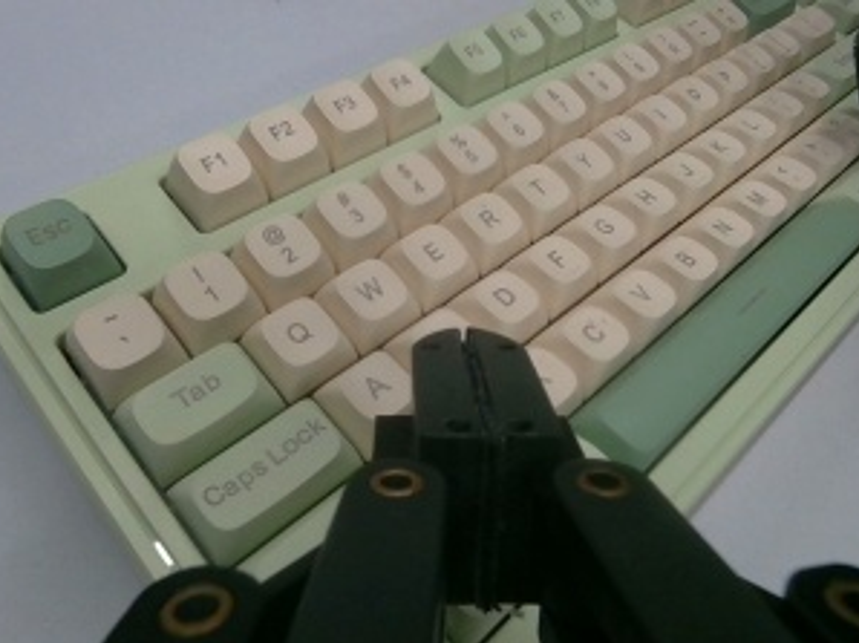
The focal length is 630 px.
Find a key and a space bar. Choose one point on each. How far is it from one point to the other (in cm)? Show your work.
Key: pixel (211, 399), depth: about 11.7 cm
Space bar: pixel (641, 410), depth: about 13.1 cm
Offset in the image plane: about 8.6 cm
Depth offset = 13.1 - 11.7 = 1.4 cm
Straight-line distance = sqrt(offset in the image plane^2 + depth offset^2) = sqrt(8.6^2 + 1.4^2) = 8.7 cm
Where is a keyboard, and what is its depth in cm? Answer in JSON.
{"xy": [606, 183], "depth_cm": 17.0}
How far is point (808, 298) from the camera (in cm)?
16.5
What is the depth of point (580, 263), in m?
0.149
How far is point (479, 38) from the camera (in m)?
0.182
